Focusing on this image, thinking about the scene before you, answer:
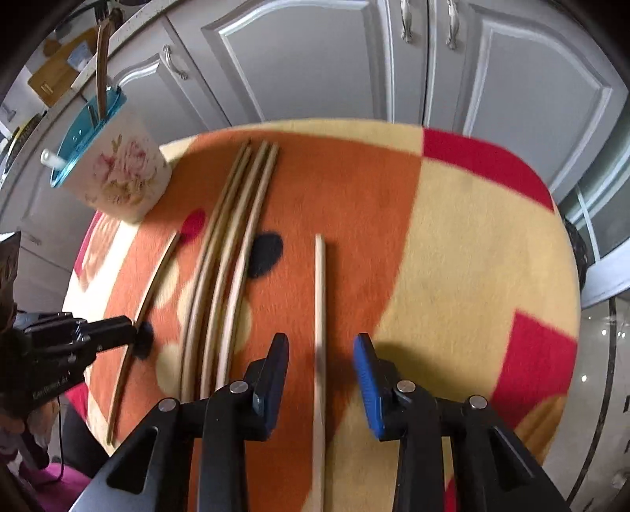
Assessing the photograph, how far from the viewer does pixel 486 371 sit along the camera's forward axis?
4.27 inches

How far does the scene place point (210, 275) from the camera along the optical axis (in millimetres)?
163

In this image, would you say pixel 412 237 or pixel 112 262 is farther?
pixel 112 262

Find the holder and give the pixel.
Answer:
(118, 177)

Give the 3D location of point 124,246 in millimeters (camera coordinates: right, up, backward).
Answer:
(-215, 37, -207)

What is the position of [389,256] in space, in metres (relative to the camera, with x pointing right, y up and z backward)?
(0.044, 0.014, -0.143)

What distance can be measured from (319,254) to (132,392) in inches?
7.82

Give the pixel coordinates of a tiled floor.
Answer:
(614, 355)

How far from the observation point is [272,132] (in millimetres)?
205

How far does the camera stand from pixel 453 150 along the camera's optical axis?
158 millimetres

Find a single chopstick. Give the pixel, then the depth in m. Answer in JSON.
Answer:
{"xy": [320, 284], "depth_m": 0.142}

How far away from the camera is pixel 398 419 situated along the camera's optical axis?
0.07m

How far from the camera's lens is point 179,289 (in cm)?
16.8

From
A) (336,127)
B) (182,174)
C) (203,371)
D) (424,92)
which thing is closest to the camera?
(203,371)

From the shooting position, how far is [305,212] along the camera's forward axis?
0.541 feet

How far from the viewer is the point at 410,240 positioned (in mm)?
143

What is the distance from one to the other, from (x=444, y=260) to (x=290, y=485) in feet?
0.56

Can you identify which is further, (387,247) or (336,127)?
(336,127)

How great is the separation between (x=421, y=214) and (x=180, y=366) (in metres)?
0.20

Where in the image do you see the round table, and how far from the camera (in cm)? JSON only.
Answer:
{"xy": [473, 256], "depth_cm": 13.1}

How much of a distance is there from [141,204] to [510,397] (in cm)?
35.2
